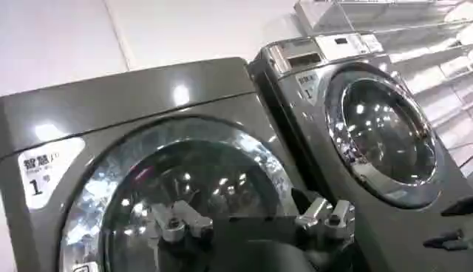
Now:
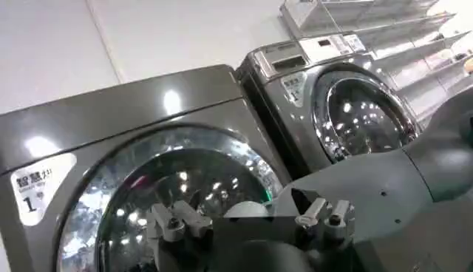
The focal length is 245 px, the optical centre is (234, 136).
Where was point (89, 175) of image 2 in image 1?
[96, 162]
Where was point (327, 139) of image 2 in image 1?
[339, 140]
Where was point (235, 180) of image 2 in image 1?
[243, 176]
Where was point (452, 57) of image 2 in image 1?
[469, 65]
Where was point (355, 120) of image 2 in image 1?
[368, 122]
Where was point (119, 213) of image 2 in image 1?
[124, 204]
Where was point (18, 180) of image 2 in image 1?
[26, 162]
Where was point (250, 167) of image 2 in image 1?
[259, 163]
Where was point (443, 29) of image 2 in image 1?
[461, 35]
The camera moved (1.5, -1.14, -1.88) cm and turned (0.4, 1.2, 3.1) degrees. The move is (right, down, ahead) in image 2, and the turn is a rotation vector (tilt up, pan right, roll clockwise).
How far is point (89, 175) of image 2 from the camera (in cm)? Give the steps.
Match in image 1: (96, 162)
Lens distortion: small
Without the rotation = (96, 162) rotated by (-0.4, -1.2, -3.1) degrees = (91, 172)
Shift in y = 172 − 175 = -3 px, too small to triangulate
Estimated depth ≈ 52.7 cm
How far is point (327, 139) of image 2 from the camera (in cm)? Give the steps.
Match in image 1: (339, 140)
Lens distortion: small
Without the rotation = (339, 140) rotated by (-0.4, -1.2, -3.1) degrees = (333, 136)
Shift in x = 333 − 327 = 6 px, too small to triangulate
Estimated depth ≈ 85.3 cm
